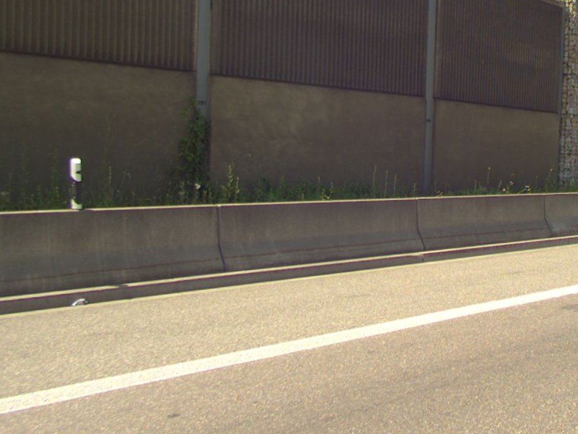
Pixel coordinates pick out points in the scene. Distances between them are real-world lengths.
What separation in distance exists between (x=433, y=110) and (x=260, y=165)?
4301 millimetres

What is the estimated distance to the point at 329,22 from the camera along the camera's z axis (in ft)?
37.9

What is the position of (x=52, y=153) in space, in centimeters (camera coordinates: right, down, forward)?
(-313, -83, 925)

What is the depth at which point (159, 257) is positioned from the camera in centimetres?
816

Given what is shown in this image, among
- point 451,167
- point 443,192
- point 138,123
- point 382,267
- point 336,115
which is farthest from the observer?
point 451,167

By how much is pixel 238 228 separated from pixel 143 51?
311cm

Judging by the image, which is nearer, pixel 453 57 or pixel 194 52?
pixel 194 52

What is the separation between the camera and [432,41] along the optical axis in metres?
13.0

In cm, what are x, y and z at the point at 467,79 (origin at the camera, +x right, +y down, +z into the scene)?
(388, -286, 1364)

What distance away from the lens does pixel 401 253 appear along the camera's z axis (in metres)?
9.87

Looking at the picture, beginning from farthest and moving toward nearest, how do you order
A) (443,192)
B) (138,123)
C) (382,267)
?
1. (443,192)
2. (138,123)
3. (382,267)

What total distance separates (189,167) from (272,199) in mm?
1867

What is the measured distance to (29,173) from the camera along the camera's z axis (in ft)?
30.5

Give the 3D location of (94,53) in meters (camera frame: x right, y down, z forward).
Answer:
(-2.72, -2.24, 9.59)

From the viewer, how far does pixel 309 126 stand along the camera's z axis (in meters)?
11.6

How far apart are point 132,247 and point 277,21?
4.88 m

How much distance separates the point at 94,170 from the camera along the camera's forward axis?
9.57 m

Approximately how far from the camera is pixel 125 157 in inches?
387

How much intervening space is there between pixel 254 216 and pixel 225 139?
7.37ft

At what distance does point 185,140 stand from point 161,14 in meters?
1.85

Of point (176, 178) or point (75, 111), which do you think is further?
point (176, 178)

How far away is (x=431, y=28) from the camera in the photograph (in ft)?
42.5

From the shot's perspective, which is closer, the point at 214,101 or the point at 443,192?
the point at 214,101
